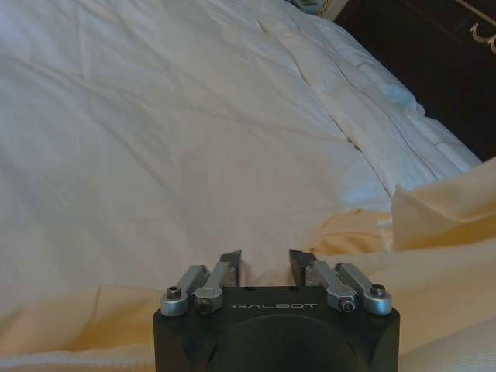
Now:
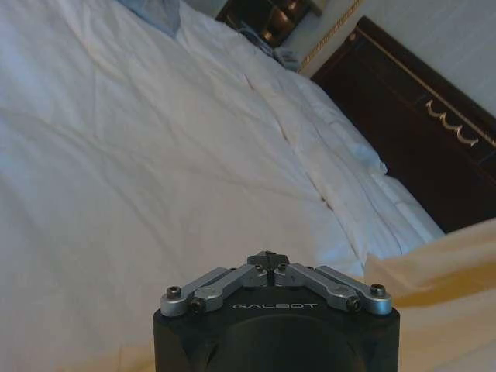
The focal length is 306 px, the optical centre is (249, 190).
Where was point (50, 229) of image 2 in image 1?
[27, 164]
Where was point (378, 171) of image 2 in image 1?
[415, 112]
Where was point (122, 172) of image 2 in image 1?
[113, 110]
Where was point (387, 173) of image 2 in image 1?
[425, 115]
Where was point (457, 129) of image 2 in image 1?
out of view
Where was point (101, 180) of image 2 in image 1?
[87, 117]
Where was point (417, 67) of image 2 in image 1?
out of view
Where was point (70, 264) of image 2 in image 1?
[52, 200]
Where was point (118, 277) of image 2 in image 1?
[107, 213]
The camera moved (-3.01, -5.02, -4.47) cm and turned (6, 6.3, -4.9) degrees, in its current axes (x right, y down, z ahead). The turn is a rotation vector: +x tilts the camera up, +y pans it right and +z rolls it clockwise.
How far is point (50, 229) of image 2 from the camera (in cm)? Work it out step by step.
In image 1: (27, 164)
Lens distortion: small
Corrected for the turn = (27, 164) rotated by (-6, -6.3, 4.9) degrees = (-25, 173)
Disparity in x = -25 − 50 = -75 px
Pixels from centre = -25 − 249 = -274 px
Depth = (focal length × move right − pixels from centre × move ahead) / disparity = (306 × (-3.01) − (-274) × (-4.47)) / (-75) = (-921.06 − 1224.78) / (-75) = -2145.84 / (-75) = 28.6 cm
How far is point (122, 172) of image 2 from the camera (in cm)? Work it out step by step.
In image 1: (113, 110)
Lens distortion: small
Corrected for the turn = (113, 110) rotated by (-6, -6.3, 4.9) degrees = (81, 127)
Disparity in y = 127 − 172 = -45 px
Pixels from centre = 127 − 190 = -63 px
Depth = (focal length × move down − pixels from centre × move ahead) / disparity = (306 × (-5.02) − (-63) × (-4.47)) / (-45) = (-1536.12 − 281.61) / (-45) = -1817.73 / (-45) = 40.4 cm
